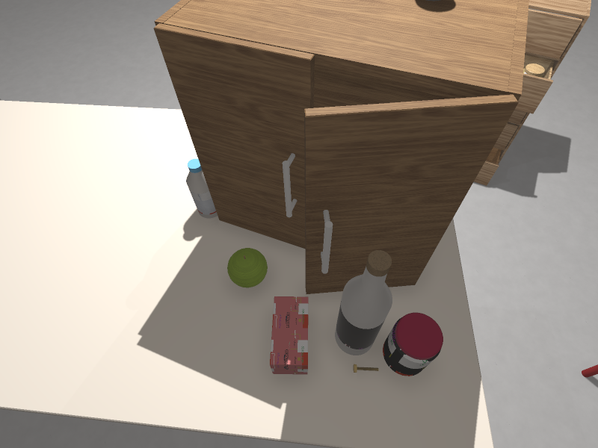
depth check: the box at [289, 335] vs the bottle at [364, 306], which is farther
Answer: box
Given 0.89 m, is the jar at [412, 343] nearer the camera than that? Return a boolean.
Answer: true
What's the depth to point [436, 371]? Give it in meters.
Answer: 0.663
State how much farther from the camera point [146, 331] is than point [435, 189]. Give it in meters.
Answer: 0.217
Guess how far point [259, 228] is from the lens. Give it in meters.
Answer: 0.822
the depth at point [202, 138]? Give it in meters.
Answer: 0.643
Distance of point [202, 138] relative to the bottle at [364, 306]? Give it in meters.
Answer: 0.401
